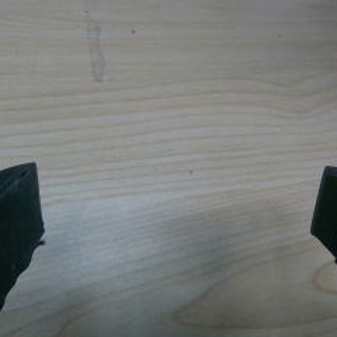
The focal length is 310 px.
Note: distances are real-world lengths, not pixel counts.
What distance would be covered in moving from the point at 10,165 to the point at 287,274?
13.1cm

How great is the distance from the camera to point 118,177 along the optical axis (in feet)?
0.472

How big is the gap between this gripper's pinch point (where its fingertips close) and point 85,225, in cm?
4.3

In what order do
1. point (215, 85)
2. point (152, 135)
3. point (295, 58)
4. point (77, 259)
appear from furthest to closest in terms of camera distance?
point (295, 58)
point (215, 85)
point (152, 135)
point (77, 259)

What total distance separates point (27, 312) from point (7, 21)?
0.704 ft

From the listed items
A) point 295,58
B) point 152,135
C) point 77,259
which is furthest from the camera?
point 295,58

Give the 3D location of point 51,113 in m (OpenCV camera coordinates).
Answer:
(-0.066, -0.031, 0.167)

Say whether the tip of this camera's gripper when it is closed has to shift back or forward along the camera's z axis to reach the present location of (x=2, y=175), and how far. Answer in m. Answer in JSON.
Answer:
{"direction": "back", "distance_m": 0.034}

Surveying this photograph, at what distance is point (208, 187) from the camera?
0.479 ft

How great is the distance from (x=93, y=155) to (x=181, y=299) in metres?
0.079

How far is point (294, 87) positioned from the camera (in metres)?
0.204

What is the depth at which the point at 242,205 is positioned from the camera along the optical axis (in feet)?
0.464

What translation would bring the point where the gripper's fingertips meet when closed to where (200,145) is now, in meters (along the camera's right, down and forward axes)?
(0.014, -0.020, 0.049)

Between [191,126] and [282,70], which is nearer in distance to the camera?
[191,126]

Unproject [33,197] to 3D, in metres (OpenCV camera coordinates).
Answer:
(-0.038, 0.008, 0.084)

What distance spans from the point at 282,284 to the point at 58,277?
8.6 centimetres

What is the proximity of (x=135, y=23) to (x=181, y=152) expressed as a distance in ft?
0.453

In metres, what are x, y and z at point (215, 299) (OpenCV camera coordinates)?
(0.017, 0.049, 0.114)

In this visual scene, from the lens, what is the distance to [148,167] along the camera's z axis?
0.492 ft

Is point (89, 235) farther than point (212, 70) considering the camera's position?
No

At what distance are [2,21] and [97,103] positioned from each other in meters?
0.122

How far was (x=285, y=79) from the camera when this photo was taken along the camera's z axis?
0.687 ft

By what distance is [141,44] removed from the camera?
0.722 ft

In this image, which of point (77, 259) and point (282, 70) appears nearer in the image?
point (77, 259)

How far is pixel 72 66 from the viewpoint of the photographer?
195 mm

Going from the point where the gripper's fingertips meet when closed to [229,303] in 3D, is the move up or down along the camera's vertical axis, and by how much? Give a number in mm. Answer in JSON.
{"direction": "down", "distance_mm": 42}

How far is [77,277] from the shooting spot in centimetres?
11.3
